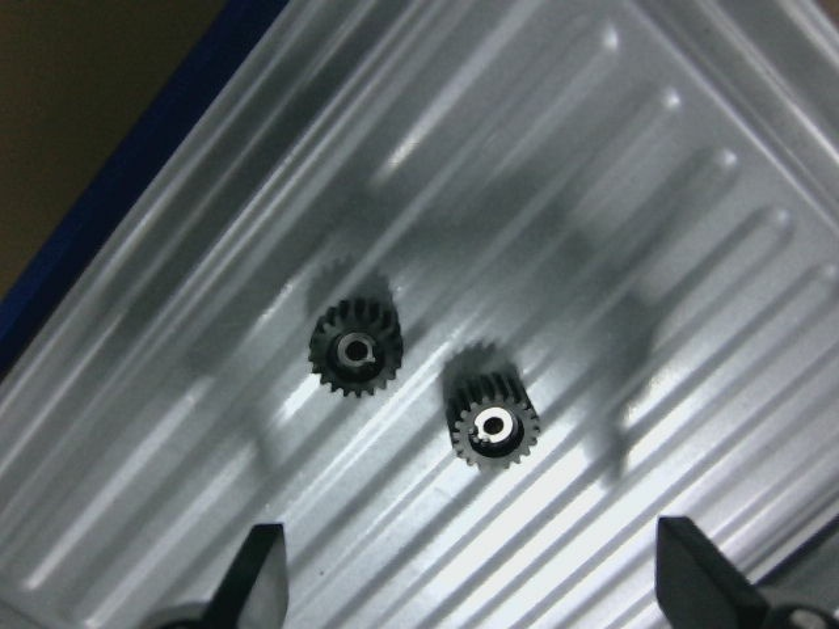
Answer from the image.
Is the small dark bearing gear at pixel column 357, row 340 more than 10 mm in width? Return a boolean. True
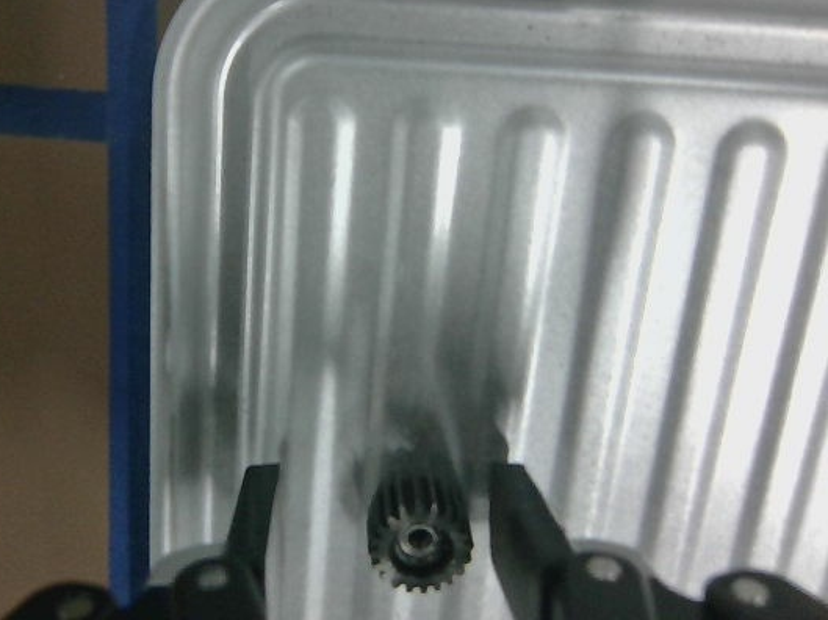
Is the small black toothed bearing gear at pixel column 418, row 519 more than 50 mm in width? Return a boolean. False
